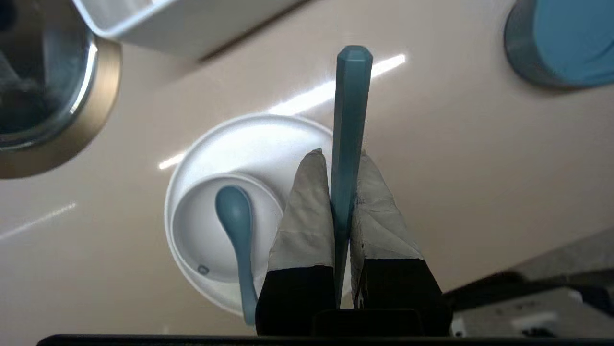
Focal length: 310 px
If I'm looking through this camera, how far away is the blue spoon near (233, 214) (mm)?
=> It's about 331 mm away.
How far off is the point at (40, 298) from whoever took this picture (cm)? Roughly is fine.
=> I'd say 38 cm.
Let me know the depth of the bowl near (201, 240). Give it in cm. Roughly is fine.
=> It's 33 cm away.
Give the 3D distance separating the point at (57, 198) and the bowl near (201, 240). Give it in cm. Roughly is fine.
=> It's about 19 cm.
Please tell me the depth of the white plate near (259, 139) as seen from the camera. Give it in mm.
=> 345 mm from the camera.
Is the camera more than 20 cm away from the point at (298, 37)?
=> Yes.
